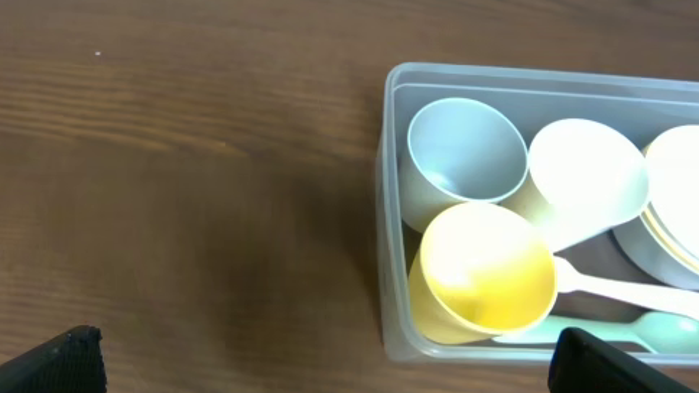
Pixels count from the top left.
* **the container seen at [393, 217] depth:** 25.5 cm
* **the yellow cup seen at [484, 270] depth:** 30.8 cm
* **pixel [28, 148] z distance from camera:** 34.8 cm
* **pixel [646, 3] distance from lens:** 52.9 cm
